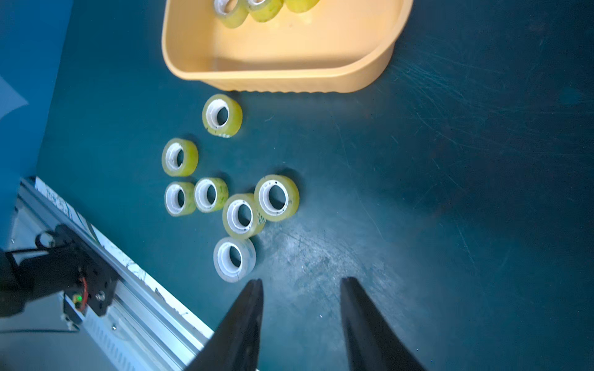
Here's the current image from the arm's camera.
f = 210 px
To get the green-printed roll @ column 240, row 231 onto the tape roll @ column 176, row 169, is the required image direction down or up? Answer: Up
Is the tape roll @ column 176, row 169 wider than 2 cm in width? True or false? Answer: True
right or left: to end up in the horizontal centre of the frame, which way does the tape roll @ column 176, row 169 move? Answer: Right
